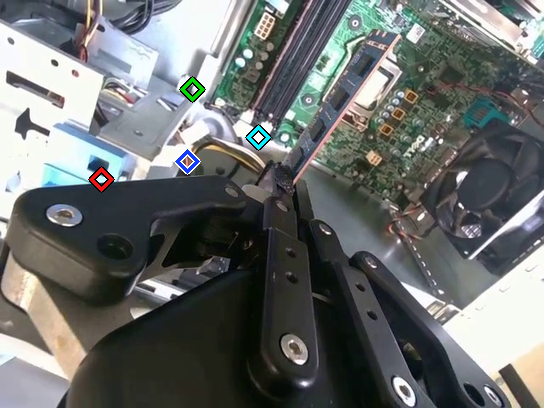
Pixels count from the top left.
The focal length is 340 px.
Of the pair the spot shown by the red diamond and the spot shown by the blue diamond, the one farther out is the spot shown by the blue diamond.
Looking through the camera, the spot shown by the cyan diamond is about 13.8 in away.
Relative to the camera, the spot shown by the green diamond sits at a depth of 12.6 in.
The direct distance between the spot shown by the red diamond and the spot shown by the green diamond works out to 6.3 in.
